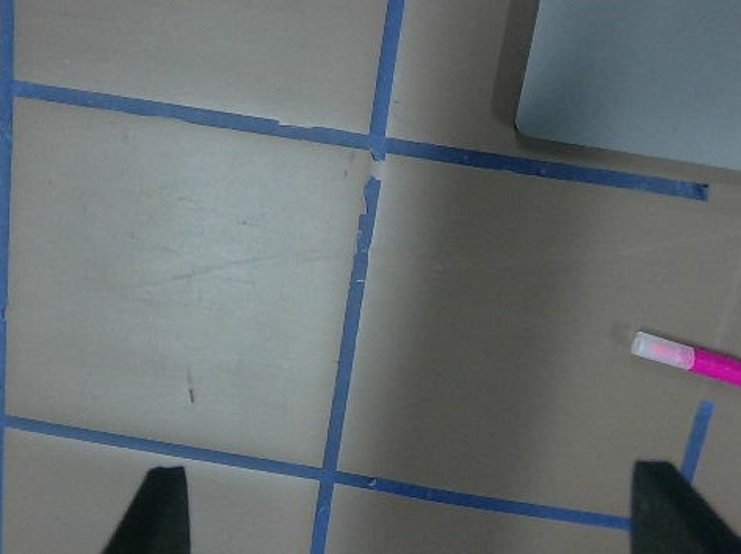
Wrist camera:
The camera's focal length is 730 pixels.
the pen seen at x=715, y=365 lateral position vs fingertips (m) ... right 0.219
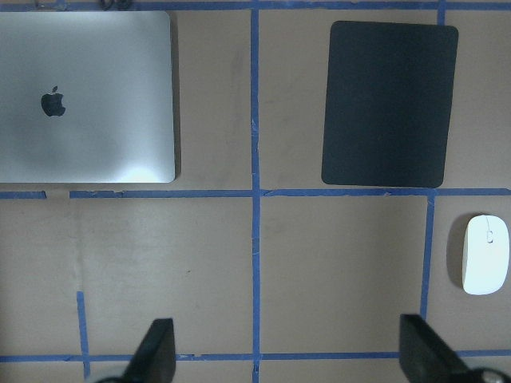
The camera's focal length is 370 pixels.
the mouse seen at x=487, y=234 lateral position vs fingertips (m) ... right 0.295
